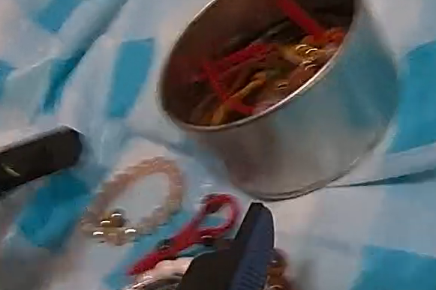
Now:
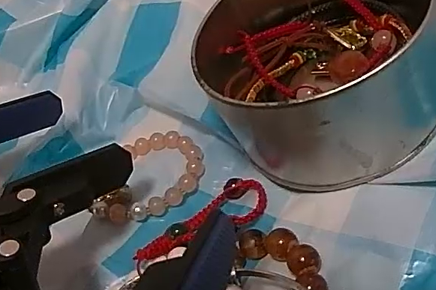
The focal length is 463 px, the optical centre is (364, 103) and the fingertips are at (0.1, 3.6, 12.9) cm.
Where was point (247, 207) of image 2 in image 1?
[222, 219]
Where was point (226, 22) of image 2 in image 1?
[190, 54]
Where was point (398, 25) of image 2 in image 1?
[340, 37]
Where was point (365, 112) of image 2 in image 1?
[309, 124]
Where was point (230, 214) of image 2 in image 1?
[207, 227]
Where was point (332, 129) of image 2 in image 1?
[282, 142]
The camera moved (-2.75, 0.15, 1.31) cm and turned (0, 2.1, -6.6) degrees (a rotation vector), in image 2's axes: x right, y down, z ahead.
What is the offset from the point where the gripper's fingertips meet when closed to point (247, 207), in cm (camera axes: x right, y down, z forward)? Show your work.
Same point in image 1: (222, 219)
Lens distortion: too large to triangulate
Depth by eye ≈ 17.8 cm
Right of the camera ≈ -4.7 cm
Down from the camera ≈ 4.2 cm
From the fingertips = (right, down, depth) − fingertips = (-4.7, 4.2, 17.8) − (0.1, 3.6, 12.9) = (-4.8, 0.6, 4.9) cm
If I closed now, would that point be between the fingertips? no
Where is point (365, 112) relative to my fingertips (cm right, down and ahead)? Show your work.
Same point in image 1: (309, 124)
Lens distortion: small
Corrected for the turn = (309, 124) rotated by (0, -2.1, 6.6) degrees = (290, 117)
Parallax in x = 290 − 365 = -75 px
Pixels from centre = 290 − 364 = -74 px
Depth = (focal length × move right − pixels from centre × move ahead) ÷ parallax = (463 × (-2.75) − (-74) × 1.31) ÷ (-75) = (-1273.25 − (-96.94)) ÷ (-75) = -1176.31 ÷ (-75) = 15.7 cm
Right of the camera = (x − centre x) × depth ÷ focal length = (365 − 364) × 15.7 ÷ 463 = 0.0 cm
Down from the camera = (y − centre y) × depth ÷ focal length = (112 − 103) × 15.7 ÷ 463 = 0.3 cm
From the fingertips = (right, down, depth) − fingertips = (0.0, 0.3, 15.7) − (0.1, 3.6, 12.9) = (-0.1, -3.3, 2.8) cm
If I closed now, would that point be between the fingertips? no
